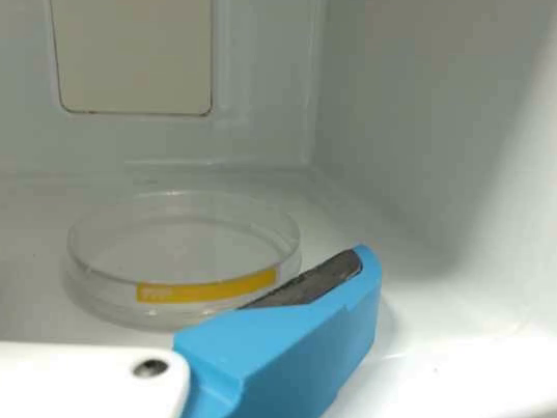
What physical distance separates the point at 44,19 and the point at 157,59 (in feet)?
0.219

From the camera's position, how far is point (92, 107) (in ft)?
1.008

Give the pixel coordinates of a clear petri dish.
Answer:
(179, 251)

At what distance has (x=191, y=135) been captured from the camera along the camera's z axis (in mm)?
328

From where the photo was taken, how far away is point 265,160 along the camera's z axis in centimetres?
34.5

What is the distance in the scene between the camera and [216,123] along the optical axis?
0.329m

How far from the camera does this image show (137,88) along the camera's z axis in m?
0.311

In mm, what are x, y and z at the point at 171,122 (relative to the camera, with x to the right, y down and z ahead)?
(-73, -59, 322)

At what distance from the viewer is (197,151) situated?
0.332 metres

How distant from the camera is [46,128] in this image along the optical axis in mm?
303

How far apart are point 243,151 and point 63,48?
0.423 ft

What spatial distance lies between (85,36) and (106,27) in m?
0.014

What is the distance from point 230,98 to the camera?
1.069ft

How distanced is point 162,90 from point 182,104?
0.049 ft

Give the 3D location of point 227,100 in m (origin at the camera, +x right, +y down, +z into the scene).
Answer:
(-0.035, -0.076, 0.326)
